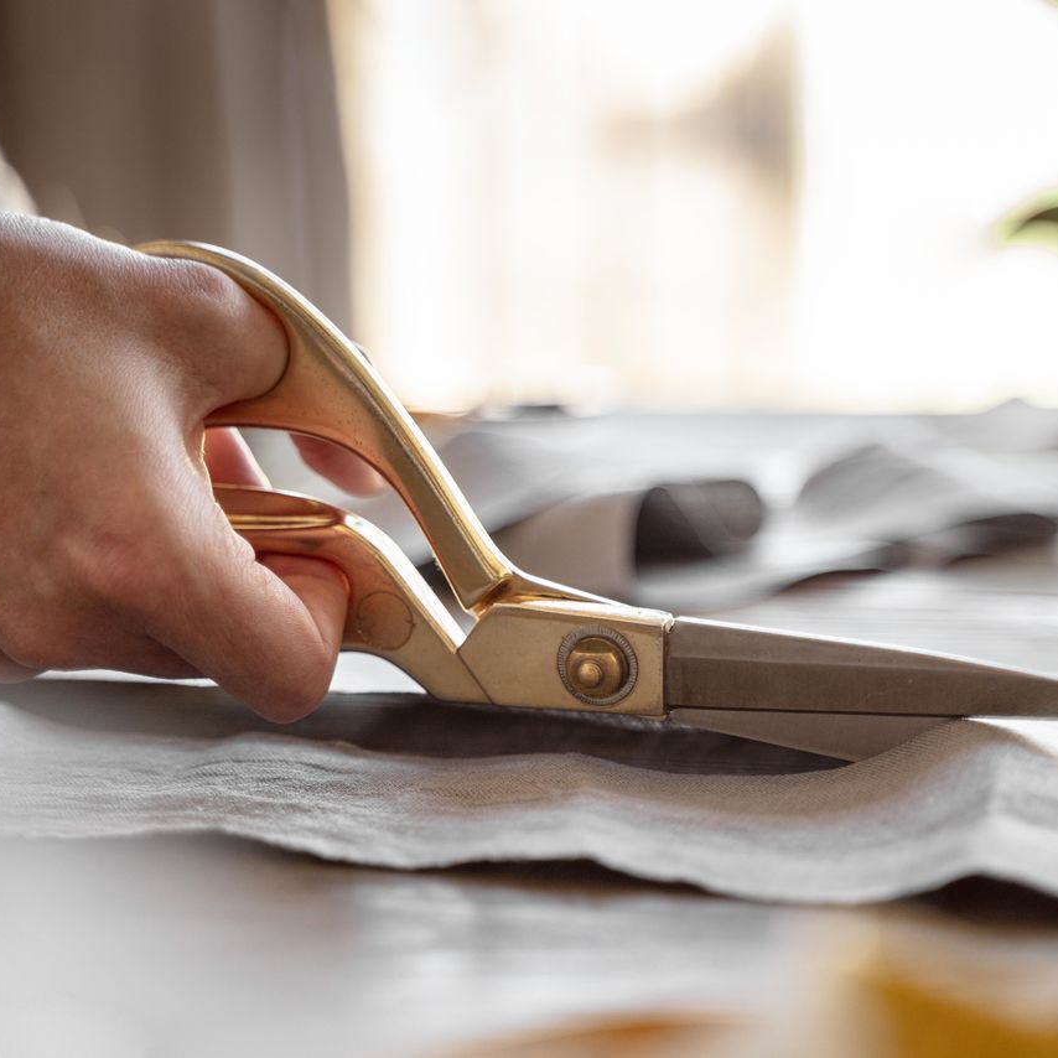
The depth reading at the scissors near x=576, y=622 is 44.3 cm.
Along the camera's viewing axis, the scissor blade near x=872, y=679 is 41.9 cm out.
